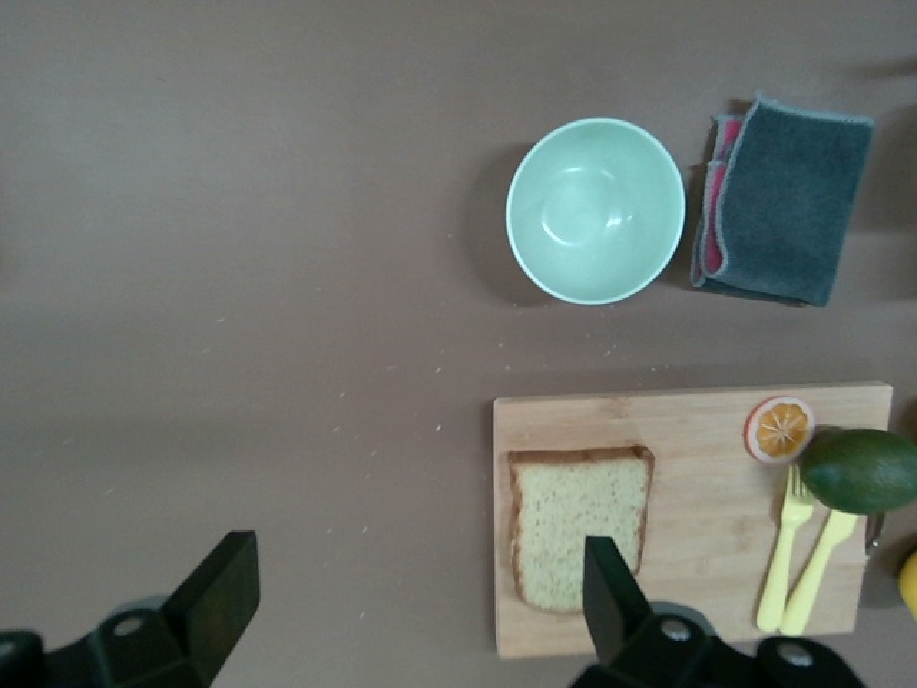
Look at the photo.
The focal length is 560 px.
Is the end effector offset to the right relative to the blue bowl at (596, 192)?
No
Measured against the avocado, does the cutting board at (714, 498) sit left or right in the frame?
left
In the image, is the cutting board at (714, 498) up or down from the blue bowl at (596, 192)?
down
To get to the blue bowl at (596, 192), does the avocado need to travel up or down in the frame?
up
